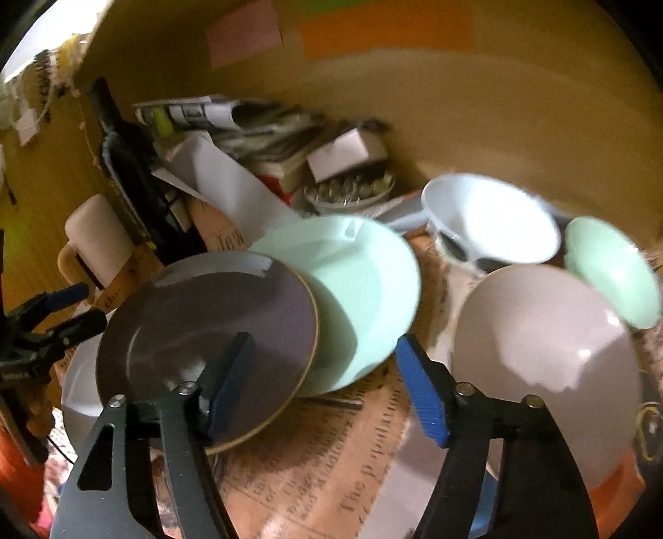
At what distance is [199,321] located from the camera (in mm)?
206

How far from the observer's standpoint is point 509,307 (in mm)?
147

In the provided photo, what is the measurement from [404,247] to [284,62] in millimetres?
292

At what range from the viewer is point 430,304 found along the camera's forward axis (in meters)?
0.202

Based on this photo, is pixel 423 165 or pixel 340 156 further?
pixel 423 165

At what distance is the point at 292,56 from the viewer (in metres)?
0.243

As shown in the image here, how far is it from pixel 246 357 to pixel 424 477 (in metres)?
0.129

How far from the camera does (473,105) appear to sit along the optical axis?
196 millimetres

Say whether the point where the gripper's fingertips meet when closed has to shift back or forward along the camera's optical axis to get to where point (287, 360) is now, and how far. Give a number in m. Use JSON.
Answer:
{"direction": "forward", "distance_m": 0.031}

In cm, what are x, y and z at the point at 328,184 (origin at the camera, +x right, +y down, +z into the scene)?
(0.4, -10.4, 28.2)

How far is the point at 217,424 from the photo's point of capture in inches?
2.53

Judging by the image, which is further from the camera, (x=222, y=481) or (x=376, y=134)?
(x=376, y=134)

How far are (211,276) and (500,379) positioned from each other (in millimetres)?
268

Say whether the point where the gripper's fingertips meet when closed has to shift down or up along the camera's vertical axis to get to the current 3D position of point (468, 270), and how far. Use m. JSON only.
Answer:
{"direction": "up", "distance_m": 0.041}

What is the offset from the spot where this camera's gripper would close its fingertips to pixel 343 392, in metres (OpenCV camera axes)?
(0.012, 0.045, 0.034)

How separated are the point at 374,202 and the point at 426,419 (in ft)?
0.743

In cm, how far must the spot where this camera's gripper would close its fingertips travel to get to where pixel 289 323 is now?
6.3

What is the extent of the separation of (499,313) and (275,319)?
167mm

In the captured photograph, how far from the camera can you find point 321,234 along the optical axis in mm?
271

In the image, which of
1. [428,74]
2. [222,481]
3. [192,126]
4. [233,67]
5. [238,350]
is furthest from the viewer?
[233,67]

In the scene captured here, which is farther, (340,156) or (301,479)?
(340,156)

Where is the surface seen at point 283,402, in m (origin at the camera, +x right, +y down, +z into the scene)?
(-0.024, 0.073, 0.132)

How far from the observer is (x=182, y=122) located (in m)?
0.240

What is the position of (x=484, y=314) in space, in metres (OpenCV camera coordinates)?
(0.104, 0.026, 0.143)

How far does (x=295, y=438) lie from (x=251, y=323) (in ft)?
0.320

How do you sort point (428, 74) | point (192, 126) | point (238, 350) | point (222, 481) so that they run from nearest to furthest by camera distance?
point (238, 350) < point (222, 481) < point (428, 74) < point (192, 126)

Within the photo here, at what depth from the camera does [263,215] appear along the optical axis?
11.15 inches
